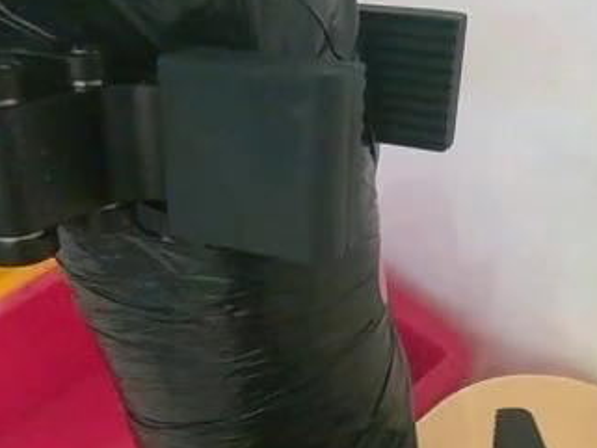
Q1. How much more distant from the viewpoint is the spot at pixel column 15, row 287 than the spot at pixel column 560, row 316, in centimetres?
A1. 6.2 centimetres

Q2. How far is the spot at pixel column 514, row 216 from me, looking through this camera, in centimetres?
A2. 27.5 centimetres

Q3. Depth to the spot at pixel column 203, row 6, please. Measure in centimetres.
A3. 7.5 centimetres

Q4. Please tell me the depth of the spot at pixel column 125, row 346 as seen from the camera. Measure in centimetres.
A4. 9.5 centimetres

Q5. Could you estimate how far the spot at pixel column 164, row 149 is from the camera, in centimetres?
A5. 7.7 centimetres

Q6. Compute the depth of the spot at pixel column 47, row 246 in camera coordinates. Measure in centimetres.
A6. 7.4 centimetres

